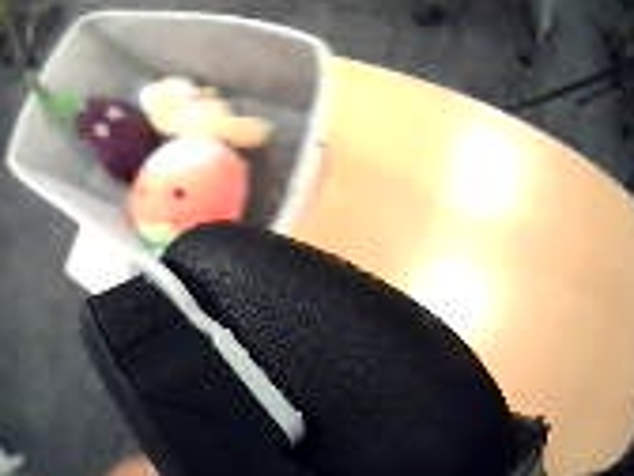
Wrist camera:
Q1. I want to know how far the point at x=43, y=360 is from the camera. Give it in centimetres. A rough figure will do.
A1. 110

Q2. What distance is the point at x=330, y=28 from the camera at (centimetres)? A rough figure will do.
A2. 115

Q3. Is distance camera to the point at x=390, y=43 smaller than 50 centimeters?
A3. No

